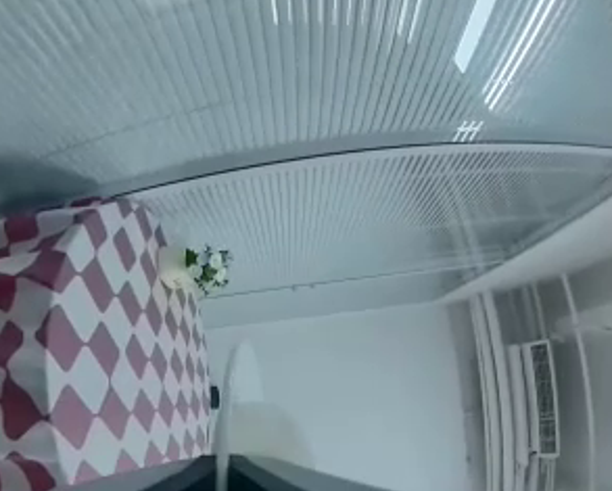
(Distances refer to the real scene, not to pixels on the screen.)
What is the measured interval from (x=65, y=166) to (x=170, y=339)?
50.0 centimetres

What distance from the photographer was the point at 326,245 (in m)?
1.279

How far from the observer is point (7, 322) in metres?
0.324

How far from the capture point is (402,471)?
8.558ft

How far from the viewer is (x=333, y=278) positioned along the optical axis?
5.778 ft

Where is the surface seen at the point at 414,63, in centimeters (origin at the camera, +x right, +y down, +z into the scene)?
(20.2, -32.7, 55.5)

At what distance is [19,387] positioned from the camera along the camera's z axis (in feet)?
0.911

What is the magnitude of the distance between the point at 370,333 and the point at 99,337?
2.896 meters

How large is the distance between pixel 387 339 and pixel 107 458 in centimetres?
297.9

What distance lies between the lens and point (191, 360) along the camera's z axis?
874mm

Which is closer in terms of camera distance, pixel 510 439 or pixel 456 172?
pixel 456 172

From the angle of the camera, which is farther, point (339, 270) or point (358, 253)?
point (339, 270)

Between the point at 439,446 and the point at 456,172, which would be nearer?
the point at 456,172

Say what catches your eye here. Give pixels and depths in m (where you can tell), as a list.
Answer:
- plate [222, 475]
- table [65, 352]: 0.337 m

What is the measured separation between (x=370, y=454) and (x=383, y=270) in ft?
6.657

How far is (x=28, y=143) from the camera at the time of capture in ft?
1.552

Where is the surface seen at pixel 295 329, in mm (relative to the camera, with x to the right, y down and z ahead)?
(-86, 801, 2992)

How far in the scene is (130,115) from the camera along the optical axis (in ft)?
1.702
